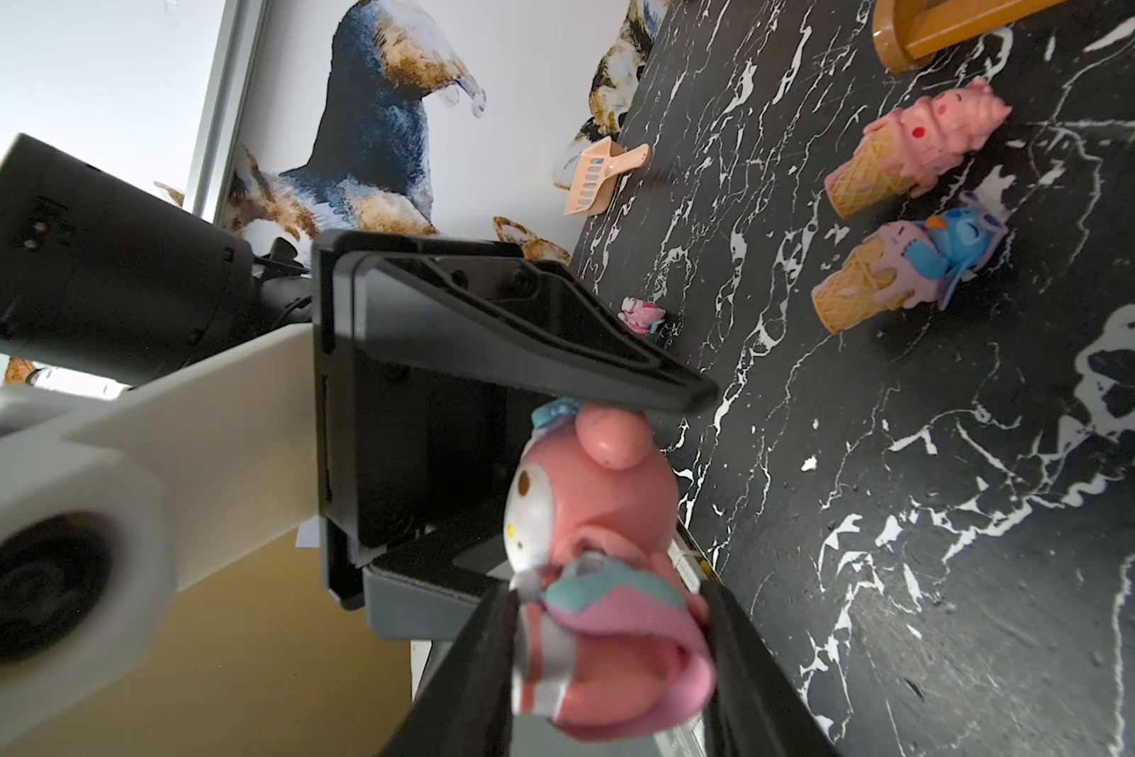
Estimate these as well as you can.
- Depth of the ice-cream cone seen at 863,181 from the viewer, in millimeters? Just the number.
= 233
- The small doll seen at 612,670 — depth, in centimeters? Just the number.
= 7.3
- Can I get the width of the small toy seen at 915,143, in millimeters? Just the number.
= 36
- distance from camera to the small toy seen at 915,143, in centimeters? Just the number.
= 21.2
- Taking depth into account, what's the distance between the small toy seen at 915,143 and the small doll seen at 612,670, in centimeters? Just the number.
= 23.3
